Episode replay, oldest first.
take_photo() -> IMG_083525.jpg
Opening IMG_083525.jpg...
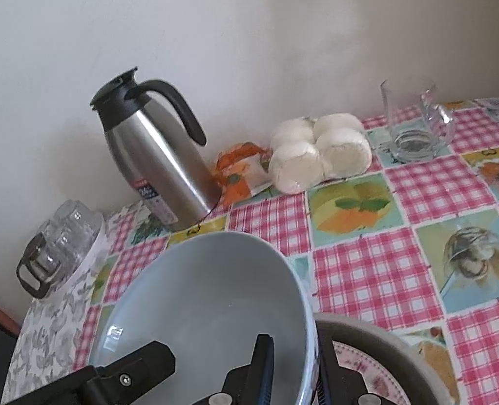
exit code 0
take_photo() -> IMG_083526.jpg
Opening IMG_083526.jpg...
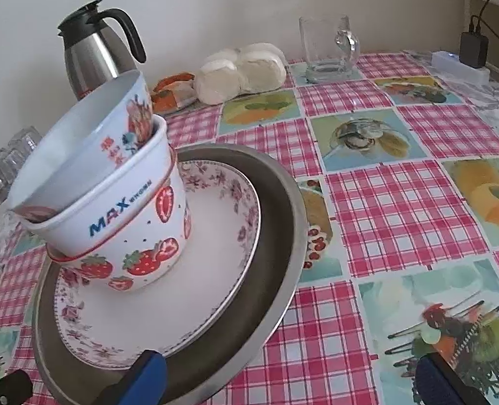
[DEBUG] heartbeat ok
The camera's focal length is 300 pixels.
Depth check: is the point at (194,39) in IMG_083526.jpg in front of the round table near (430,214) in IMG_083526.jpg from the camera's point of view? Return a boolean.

False

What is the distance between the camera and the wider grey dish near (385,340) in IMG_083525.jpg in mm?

Roughly 177 millimetres

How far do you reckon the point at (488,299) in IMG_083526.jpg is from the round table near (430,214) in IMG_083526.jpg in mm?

Roughly 93 millimetres

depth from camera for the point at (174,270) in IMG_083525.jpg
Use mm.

Roughly 145 millimetres

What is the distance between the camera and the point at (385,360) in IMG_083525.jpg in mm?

Roughly 169 millimetres

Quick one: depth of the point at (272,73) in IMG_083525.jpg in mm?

Roughly 550 millimetres

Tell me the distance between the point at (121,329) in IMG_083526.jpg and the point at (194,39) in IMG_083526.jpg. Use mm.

Roughly 630 millimetres

